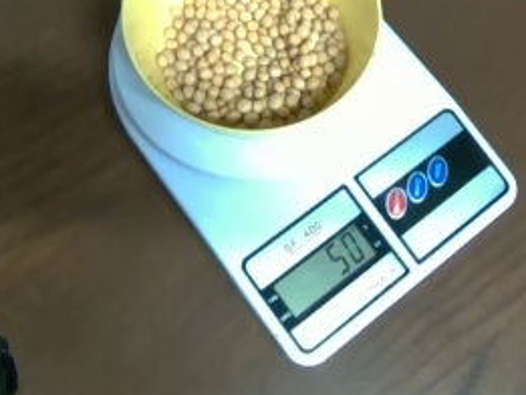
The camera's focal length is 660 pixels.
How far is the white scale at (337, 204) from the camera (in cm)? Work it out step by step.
Actual size ~ 15.1 cm
Opposite edges: (189, 218), (407, 48)
Size in the image = sqrt((407 - 189)**2 + (218 - 48)**2) = 276 px
Depth = focal length * actual size / size in the image = 660 * 15.1 / 276 = 36.1 cm
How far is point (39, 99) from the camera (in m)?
0.37
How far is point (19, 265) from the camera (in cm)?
33.7
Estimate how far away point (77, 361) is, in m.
0.32
